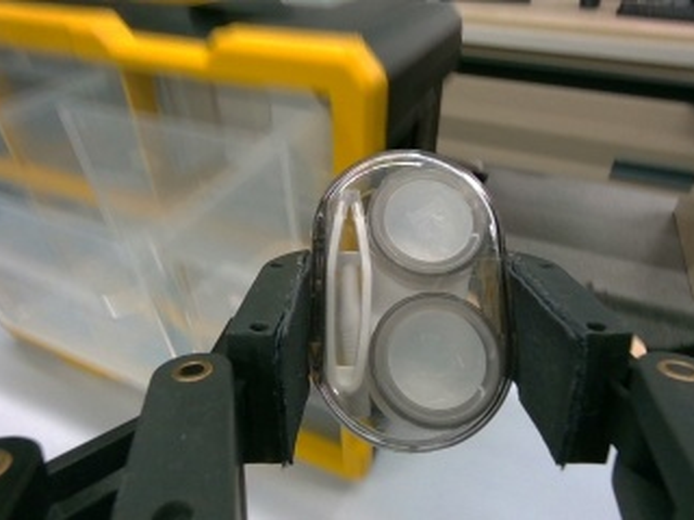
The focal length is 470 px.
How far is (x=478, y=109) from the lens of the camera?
4.517ft

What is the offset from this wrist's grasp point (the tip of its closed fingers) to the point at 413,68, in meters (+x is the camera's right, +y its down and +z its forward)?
(0.016, -0.093, 0.099)

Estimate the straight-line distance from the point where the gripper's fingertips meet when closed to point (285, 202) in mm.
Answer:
82

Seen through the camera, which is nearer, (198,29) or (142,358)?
(198,29)

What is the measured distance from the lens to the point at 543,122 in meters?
1.305

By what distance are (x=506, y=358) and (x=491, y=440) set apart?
33.7cm

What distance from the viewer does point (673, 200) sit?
5.993ft

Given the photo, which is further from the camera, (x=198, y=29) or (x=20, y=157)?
(x=20, y=157)

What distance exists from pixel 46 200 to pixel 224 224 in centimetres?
19.6

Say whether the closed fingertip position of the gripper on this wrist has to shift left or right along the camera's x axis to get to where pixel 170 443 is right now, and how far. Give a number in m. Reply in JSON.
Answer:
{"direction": "left", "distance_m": 0.034}

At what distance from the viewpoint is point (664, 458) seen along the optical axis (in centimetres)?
5.4

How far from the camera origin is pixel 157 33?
0.756ft

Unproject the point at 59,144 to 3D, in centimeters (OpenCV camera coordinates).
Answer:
(-17.2, -7.0, 28.9)

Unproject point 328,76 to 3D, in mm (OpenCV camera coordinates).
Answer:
(-7, -69, 178)

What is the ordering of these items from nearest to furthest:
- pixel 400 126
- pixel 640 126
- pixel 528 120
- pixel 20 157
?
pixel 400 126 < pixel 20 157 < pixel 640 126 < pixel 528 120

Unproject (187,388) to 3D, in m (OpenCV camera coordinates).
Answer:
(-0.022, 0.018, 0.065)

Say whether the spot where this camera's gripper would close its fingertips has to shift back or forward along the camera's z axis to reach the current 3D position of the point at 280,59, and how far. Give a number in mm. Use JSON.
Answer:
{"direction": "forward", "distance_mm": 71}

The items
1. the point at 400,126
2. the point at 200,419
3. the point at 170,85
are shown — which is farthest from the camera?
the point at 170,85

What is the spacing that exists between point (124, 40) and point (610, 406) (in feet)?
0.794

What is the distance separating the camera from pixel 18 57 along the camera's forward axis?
0.254 meters

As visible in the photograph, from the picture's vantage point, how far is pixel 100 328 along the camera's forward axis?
1.290 feet

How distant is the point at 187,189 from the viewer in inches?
7.95

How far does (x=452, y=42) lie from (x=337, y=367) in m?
0.237

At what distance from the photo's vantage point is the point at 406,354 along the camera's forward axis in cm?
8.6

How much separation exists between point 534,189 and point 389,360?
2011mm

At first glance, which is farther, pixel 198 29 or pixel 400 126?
pixel 198 29
